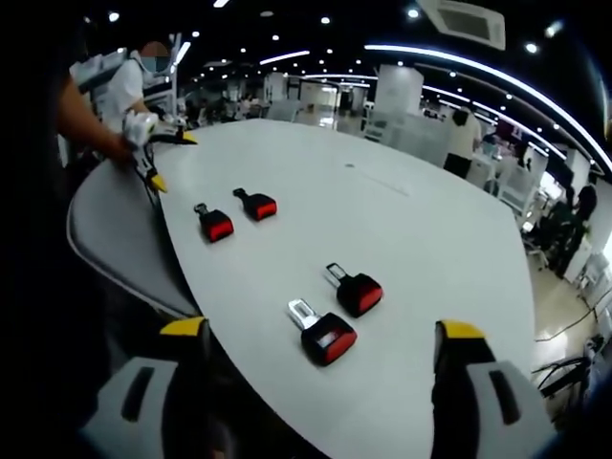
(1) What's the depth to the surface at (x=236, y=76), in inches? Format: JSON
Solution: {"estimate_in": 180.2}
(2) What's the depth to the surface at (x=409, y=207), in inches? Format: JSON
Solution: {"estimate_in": 19.1}
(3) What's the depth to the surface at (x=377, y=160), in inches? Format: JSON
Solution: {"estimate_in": 31.8}
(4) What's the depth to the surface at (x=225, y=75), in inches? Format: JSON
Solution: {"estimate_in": 172.9}
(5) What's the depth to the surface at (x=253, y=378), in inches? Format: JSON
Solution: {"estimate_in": 6.6}
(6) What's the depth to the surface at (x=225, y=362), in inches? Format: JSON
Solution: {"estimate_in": 6.9}
